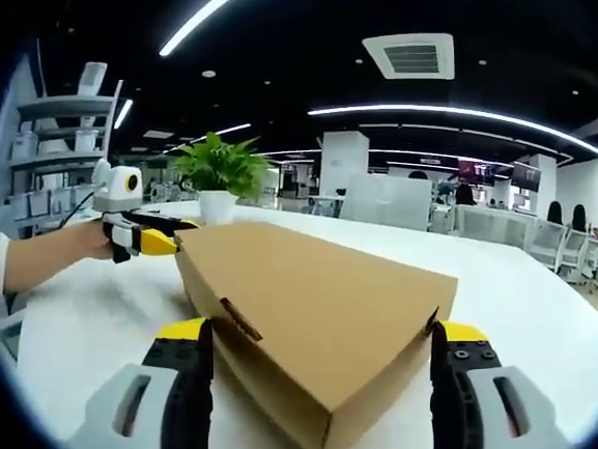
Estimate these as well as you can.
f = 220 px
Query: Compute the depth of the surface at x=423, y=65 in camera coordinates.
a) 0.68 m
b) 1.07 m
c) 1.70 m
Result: c
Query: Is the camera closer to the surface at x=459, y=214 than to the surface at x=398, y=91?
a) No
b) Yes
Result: b
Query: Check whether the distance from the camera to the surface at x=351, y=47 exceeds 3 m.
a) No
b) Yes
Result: a
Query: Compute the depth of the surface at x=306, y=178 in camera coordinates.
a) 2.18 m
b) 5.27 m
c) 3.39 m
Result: b
